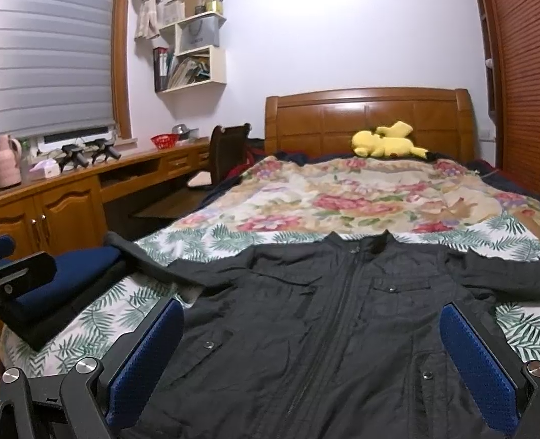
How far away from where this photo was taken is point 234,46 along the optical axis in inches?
86.75

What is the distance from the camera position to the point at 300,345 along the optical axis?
1.382 feet

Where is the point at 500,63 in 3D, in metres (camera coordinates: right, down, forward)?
(1.290, -0.905, 1.259)

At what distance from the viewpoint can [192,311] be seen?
1.664ft

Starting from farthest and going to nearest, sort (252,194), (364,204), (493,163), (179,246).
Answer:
(493,163) > (252,194) > (364,204) > (179,246)

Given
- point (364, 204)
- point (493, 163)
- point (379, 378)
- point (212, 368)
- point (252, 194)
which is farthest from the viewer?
point (493, 163)

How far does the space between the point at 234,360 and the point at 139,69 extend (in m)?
2.356

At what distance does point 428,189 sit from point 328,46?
1371mm

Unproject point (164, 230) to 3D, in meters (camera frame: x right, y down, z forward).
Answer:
(-0.383, 0.039, 1.090)

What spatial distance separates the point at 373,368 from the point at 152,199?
183.5 centimetres

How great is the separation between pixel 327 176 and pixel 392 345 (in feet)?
4.533

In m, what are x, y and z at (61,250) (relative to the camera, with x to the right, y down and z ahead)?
(-0.928, 0.142, 1.152)

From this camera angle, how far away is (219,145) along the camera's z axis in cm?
162.2

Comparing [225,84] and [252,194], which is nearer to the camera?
[252,194]

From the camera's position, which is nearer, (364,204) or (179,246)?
(179,246)

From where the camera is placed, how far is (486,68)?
161.7 centimetres

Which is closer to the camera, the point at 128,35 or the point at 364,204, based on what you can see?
the point at 364,204

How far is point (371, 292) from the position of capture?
55.4cm

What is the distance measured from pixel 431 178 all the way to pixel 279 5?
1.713 meters

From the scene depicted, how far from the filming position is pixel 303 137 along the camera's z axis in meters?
2.123

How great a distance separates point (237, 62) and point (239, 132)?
82.4cm

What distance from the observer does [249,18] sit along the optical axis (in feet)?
6.870

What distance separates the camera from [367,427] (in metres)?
0.256
